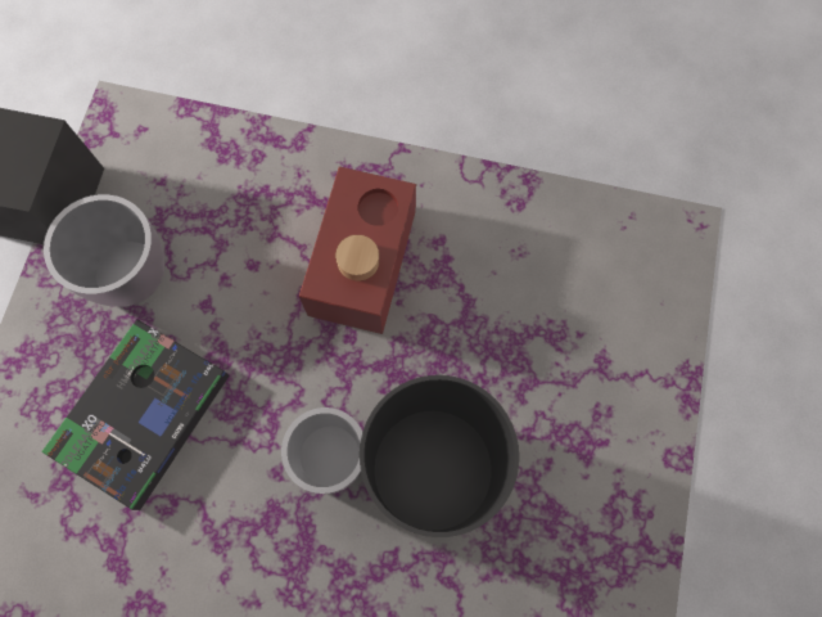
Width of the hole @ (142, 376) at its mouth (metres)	0.01
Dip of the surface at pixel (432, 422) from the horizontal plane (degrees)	0
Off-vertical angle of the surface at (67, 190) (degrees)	0
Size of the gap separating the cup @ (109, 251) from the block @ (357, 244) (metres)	0.07
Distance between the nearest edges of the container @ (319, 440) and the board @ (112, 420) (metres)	0.04
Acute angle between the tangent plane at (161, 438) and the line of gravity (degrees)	90
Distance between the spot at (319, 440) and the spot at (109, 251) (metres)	0.14
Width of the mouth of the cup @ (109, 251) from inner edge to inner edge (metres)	0.04
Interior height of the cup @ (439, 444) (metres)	0.07
